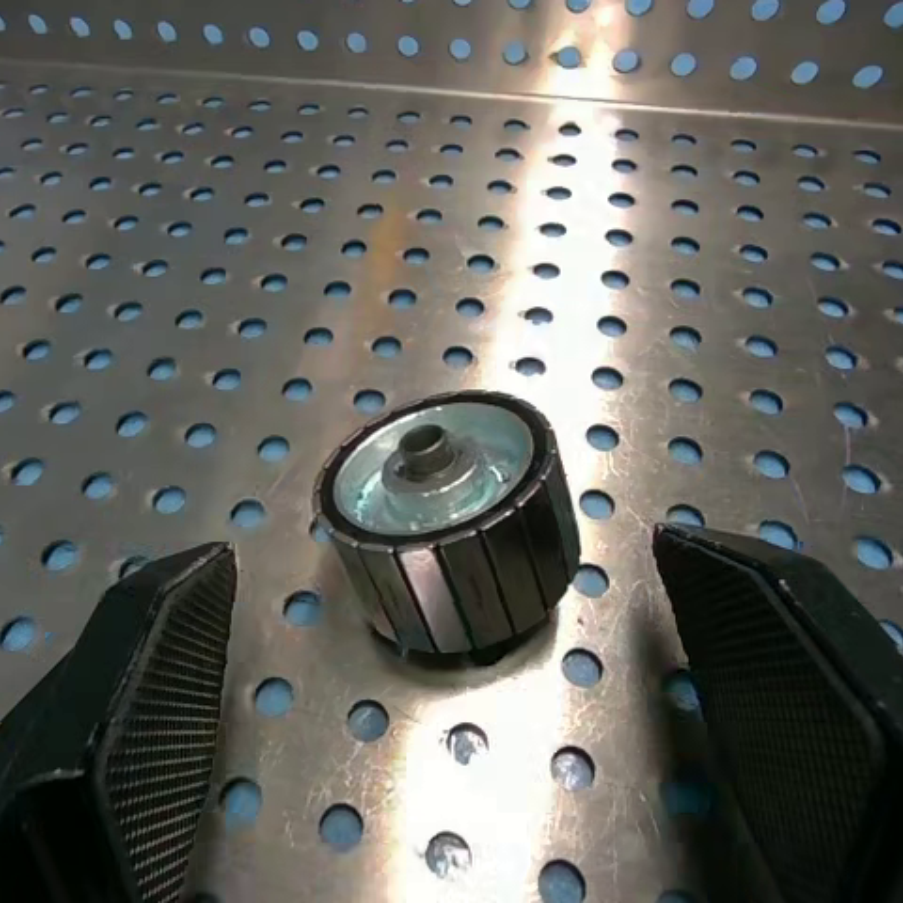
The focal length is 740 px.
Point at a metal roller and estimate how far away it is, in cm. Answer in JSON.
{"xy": [441, 503], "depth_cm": 10.4}
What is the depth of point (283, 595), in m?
0.124
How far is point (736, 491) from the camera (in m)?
0.132
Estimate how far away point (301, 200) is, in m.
0.197
